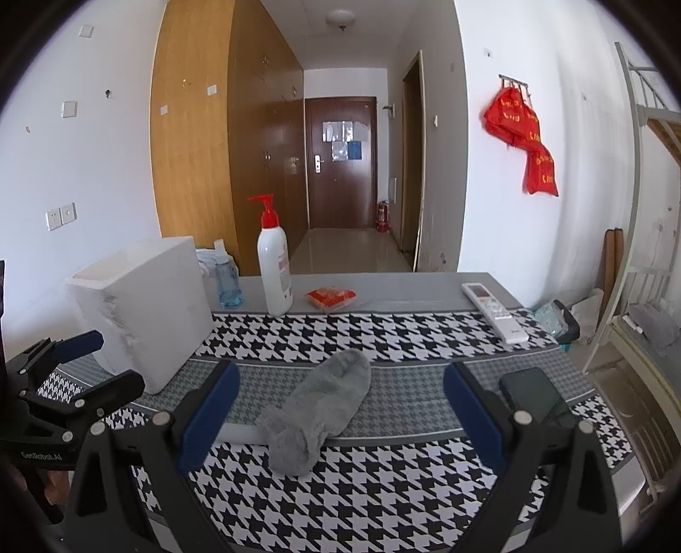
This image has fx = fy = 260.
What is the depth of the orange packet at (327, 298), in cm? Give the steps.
True span ≈ 8.6 cm
Edges: (307, 300), (355, 297)
Apparent span = sqrt((355 - 307)^2 + (300 - 297)^2) = 48 px
Depth = focal length * true span / apparent span = 260 * 8.6 / 48 = 46.6 cm
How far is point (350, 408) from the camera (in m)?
0.261
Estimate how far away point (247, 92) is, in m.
1.267
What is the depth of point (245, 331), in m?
0.398
